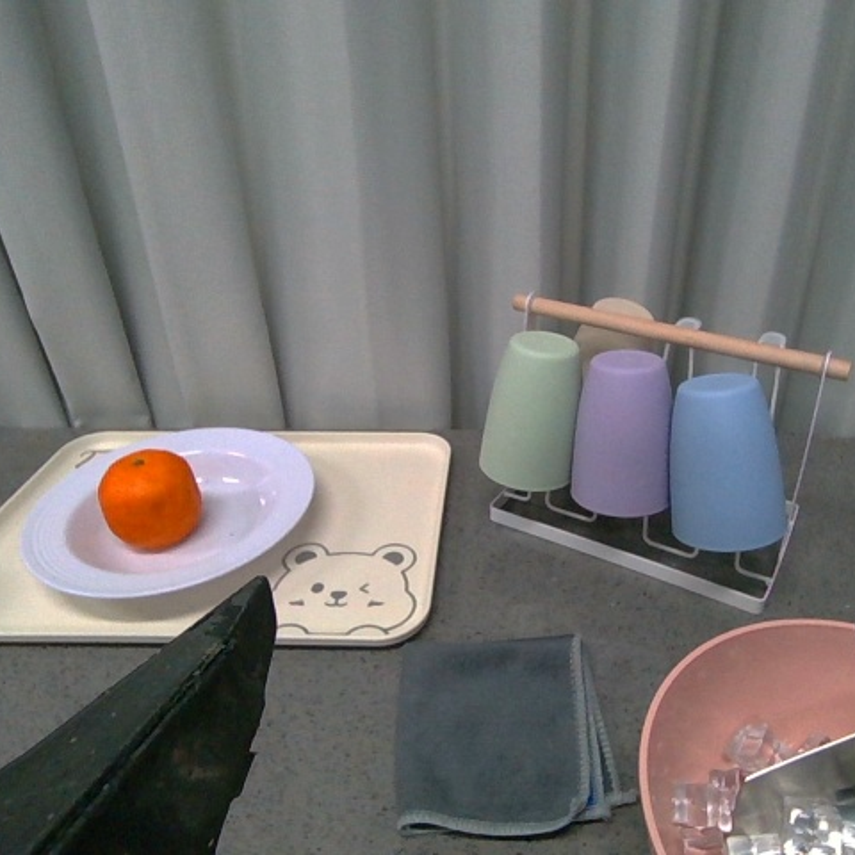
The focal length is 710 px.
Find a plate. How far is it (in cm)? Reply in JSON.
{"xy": [253, 476], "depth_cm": 66.1}
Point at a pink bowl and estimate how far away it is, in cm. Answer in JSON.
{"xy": [791, 675], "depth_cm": 37.7}
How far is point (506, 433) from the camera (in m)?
0.542
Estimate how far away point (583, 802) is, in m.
0.375
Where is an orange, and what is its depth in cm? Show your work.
Location: (146, 494)
Edge pixels: (128, 454), (173, 543)
Apparent size = sqrt((173 - 128)**2 + (543 - 454)**2) = 100 px
True size ~ 7.9 cm
Depth = focal length * true size / apparent size = 710 * 7.9 / 100 = 56.1 cm
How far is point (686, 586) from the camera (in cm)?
53.7
